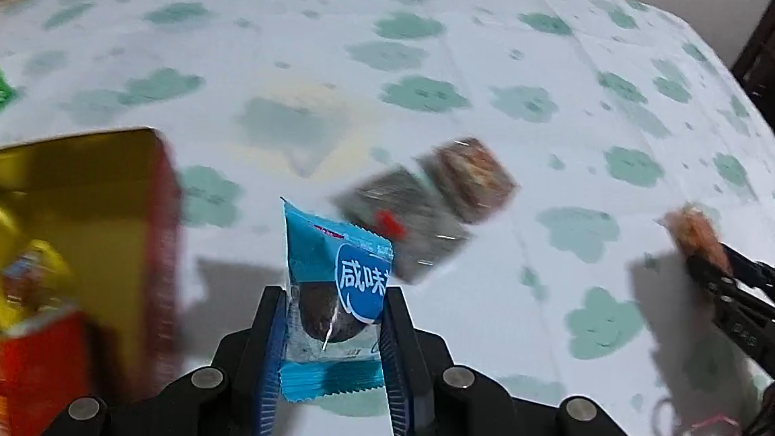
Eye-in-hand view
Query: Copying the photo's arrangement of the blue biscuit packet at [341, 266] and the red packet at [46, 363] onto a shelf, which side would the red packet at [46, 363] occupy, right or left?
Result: Left
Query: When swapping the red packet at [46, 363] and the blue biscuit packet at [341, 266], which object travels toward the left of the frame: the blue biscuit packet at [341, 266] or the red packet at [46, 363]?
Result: The blue biscuit packet
